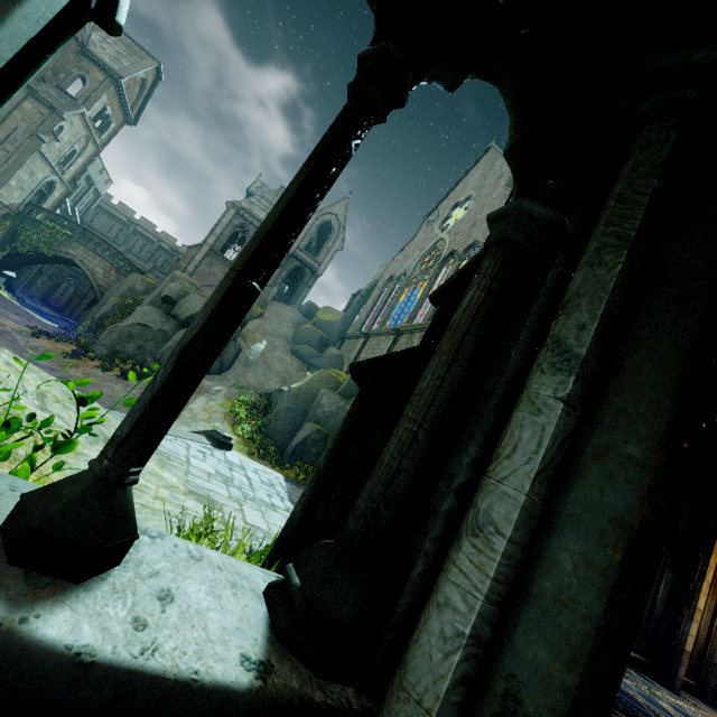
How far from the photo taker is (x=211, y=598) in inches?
50.9

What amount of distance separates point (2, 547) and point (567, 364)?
5.98 ft

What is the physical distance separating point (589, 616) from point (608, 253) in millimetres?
1221

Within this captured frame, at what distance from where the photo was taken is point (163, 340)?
880 inches

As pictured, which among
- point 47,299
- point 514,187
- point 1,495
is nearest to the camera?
point 1,495

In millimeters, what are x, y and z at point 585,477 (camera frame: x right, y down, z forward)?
(719, 378, 1137)

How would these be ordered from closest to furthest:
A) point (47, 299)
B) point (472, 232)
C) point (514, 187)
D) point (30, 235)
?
point (514, 187) < point (472, 232) < point (30, 235) < point (47, 299)

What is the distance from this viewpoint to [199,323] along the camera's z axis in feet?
4.10

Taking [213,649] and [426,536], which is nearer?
[213,649]

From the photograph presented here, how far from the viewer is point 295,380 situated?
2184 centimetres

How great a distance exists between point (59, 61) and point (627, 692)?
4320cm

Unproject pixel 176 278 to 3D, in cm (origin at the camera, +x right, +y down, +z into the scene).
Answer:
(-1350, -594, 2659)

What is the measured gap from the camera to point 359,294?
1582 inches

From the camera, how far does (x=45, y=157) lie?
26.7m

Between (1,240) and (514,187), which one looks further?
(1,240)

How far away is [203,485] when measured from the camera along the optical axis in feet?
23.6

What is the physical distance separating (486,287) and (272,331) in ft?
97.3

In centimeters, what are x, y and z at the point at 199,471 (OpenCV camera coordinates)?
(-352, 250, 796)

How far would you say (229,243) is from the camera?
43281 millimetres

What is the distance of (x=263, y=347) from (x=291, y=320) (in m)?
7.13

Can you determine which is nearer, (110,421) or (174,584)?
(174,584)

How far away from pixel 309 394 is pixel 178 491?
43.8ft

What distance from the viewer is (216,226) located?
118ft
